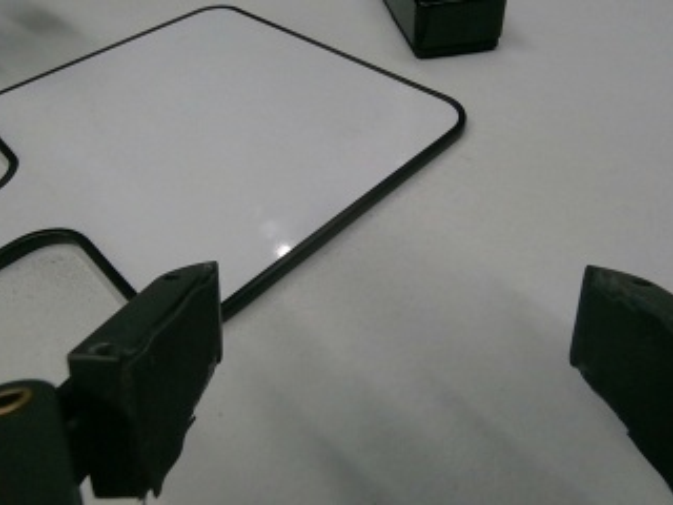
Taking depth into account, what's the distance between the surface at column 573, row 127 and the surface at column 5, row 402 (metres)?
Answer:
That's roughly 0.218 m.
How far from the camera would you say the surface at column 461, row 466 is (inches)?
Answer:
That's 4.5 in.
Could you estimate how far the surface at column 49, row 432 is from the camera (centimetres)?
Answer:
Maybe 5.4 cm.
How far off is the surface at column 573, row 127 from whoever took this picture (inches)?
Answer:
That's 7.9 in.
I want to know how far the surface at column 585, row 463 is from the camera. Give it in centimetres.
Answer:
Close to 11.3 cm.
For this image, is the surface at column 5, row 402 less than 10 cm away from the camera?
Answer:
Yes.
